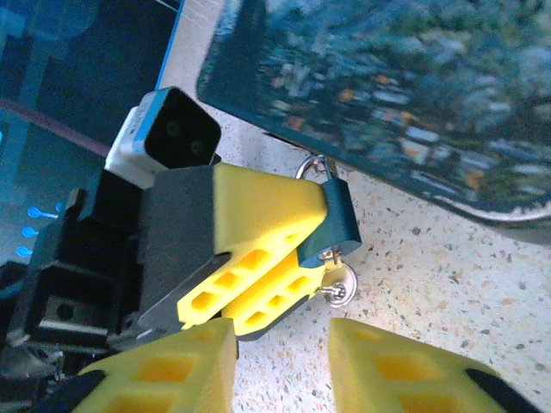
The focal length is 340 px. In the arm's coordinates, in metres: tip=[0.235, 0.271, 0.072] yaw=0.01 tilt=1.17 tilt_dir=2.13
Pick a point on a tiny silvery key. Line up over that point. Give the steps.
Tiny silvery key: pixel (337, 288)
Where the gripper would land: (411, 342)
Gap right in the picture ≈ -0.034 m
Gap up in the picture ≈ 0.026 m
Picture right, in the arm's axes = (cos(yaw), sin(yaw)) = (cos(0.01), sin(0.01)) = (1.000, 0.010)
Picture up, in the arm's axes = (-sin(yaw), cos(yaw)) = (-0.010, 1.000)
Move = gap right * picture right + gap up * picture up = -0.034 * (1.000, 0.010) + 0.026 * (-0.010, 1.000) = (-0.034, 0.026) m
Goal = tip + move = (0.235, 0.271) + (-0.034, 0.026) = (0.201, 0.297) m
Length of the move = sqrt((-0.034)^2 + 0.026^2) = 0.043 m
Lined up already (within 0.02 m)? 0.043 >= 0.02, so no
